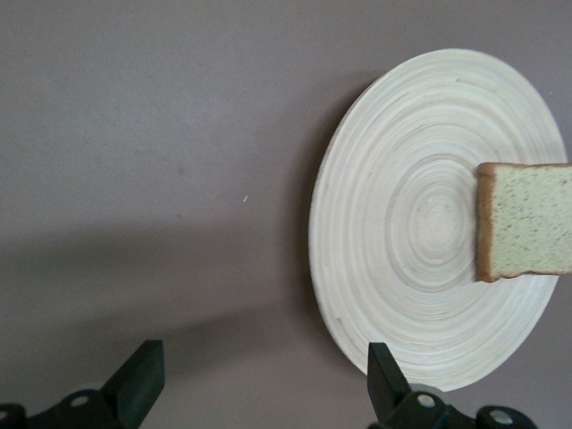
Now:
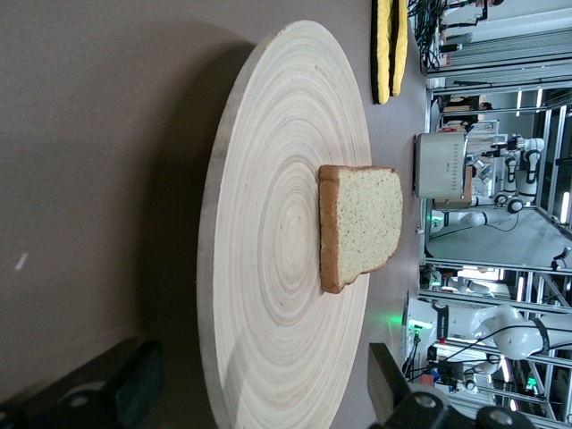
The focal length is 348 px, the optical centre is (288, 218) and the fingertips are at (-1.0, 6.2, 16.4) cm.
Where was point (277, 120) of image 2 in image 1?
[410, 127]
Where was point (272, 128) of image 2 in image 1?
[403, 133]
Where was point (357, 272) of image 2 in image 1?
[521, 268]
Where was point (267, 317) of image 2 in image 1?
[393, 273]
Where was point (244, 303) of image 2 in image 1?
[364, 251]
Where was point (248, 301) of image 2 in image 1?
[370, 252]
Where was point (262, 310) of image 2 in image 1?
[387, 265]
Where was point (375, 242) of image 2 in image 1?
[557, 244]
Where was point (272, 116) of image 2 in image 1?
[402, 125]
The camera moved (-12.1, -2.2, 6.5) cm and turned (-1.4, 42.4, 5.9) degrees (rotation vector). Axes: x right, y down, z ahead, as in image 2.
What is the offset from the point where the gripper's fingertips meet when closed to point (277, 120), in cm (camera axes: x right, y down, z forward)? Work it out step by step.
In image 1: (410, 127)
Lens distortion: small
Without the rotation = (410, 127) rotated by (1.4, -42.4, -5.9) degrees = (129, 116)
Shift in x = 129 - 277 = -148 px
Pixels from centre = 129 - 288 = -159 px
Depth = (focal length × move right - pixels from centre × move ahead) / shift = (348 × (-12.1) - (-159) × 6.5) / (-148) = (-4210.8 - (-1033.5)) / (-148) = -3177.3 / (-148) = 21.5 cm
Right of the camera = (x - centre x) × depth / focal length = (277 - 288) × 21.5 / 348 = -0.7 cm
Down from the camera = (y - centre y) × depth / focal length = (120 - 218) × 21.5 / 348 = -6.1 cm
From the fingertips = (right, down, depth) - fingertips = (-0.7, -6.1, 21.5) - (-1.0, 6.2, 16.4) = (0.3, -12.3, 5.1) cm
Between the fingers? no
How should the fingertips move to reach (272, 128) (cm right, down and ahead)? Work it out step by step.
In image 1: (403, 133)
Lens distortion: small
Without the rotation = (403, 133) rotated by (1.4, -42.4, -5.9) degrees = (122, 121)
Shift in x = 122 - 272 = -150 px
Pixels from centre = 122 - 288 = -166 px
Depth = (focal length × move right - pixels from centre × move ahead) / shift = (348 × (-12.1) - (-166) × 6.5) / (-150) = (-4210.8 - (-1079)) / (-150) = -3131.8 / (-150) = 20.9 cm
Right of the camera = (x - centre x) × depth / focal length = (272 - 288) × 20.9 / 348 = -1.0 cm
Down from the camera = (y - centre y) × depth / focal length = (128 - 218) × 20.9 / 348 = -5.4 cm
From the fingertips = (right, down, depth) - fingertips = (-1.0, -5.4, 20.9) - (-1.0, 6.2, 16.4) = (0.0, -11.6, 4.5) cm
Between the fingers? no
